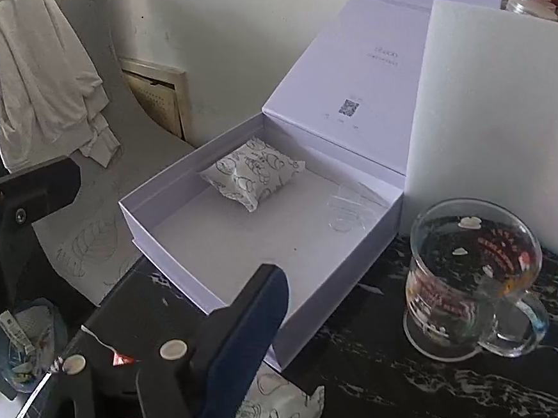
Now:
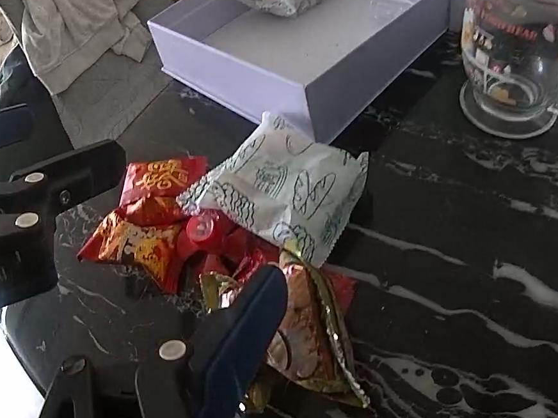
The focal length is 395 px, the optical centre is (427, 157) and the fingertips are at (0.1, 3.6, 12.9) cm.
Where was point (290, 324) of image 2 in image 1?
out of view
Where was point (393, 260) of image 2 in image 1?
out of view
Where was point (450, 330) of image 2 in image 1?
out of view
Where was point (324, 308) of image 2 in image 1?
out of view
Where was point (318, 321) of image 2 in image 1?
out of view
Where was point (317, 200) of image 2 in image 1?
out of view
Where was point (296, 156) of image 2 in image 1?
[267, 397]
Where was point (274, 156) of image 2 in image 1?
[249, 397]
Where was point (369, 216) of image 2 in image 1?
out of view
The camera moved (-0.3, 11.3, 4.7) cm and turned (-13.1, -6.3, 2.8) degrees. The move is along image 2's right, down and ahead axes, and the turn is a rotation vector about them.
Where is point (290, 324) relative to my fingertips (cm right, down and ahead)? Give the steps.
Same point in image 1: out of view, so can't triangulate
Depth by eye ≈ 13.5 cm
Right of the camera ≈ -5.2 cm
Down from the camera ≈ 6.4 cm
Offset = (right, down, depth) - fingertips = (-5.2, 6.4, 13.5) - (0.1, 3.6, 12.9) = (-5.3, 2.8, 0.6) cm
Would the fingertips close on that exact spot? no
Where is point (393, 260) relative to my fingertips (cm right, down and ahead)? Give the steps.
Same point in image 1: out of view, so can't triangulate
Depth by eye ≈ 22.1 cm
Right of the camera ≈ -2.0 cm
Down from the camera ≈ 5.9 cm
Offset = (right, down, depth) - fingertips = (-2.0, 5.9, 22.1) - (0.1, 3.6, 12.9) = (-2.1, 2.3, 9.2) cm
Would the fingertips close on that exact spot? no
